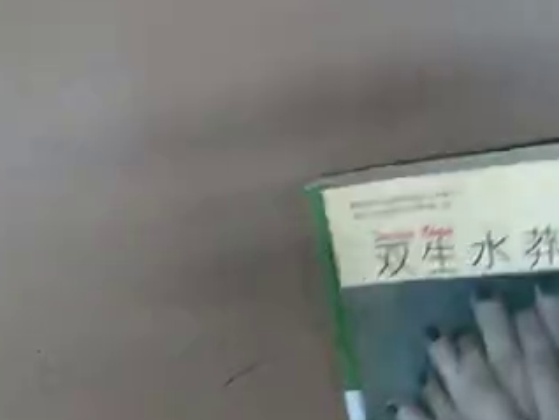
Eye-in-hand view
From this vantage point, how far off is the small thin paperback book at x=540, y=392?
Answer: 0.322 metres
